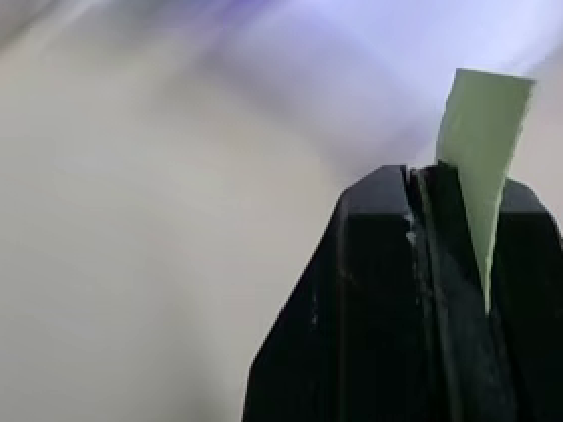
(1) Point to the green note.
Solution: x=479, y=169
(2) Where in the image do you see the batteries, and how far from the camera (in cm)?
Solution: No batteries in this image.
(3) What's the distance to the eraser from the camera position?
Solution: Eraser not visible.
(4) Can you estimate how far the surface at x=366, y=135 is from the surface at x=372, y=342?
Solution: 19.8 centimetres.
